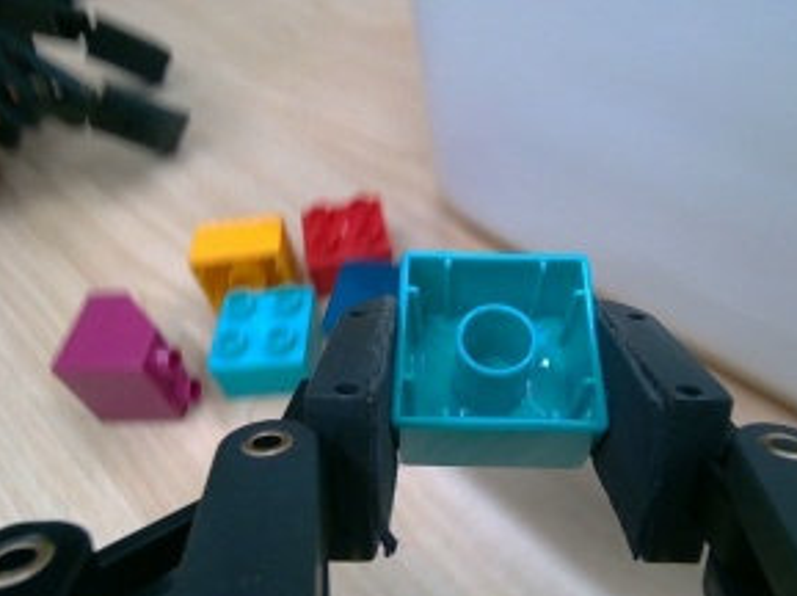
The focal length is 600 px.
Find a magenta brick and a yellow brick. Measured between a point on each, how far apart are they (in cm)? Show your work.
Magenta brick: pixel (122, 360), depth ~ 17.7 cm
Yellow brick: pixel (241, 255), depth ~ 20.3 cm
Offset across the image ~ 4.3 cm
Depth offset = 20.3 - 17.7 = 2.6 cm
Total distance = sqrt(offset across the image**2 + depth offset**2) = sqrt(4.3**2 + 2.6**2) = 5.0 cm
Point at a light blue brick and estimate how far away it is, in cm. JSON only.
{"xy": [263, 338], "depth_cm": 19.4}
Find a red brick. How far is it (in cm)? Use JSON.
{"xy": [348, 235], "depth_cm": 22.2}
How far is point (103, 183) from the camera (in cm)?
29.1
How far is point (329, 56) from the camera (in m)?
0.354
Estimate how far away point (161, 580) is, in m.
0.065
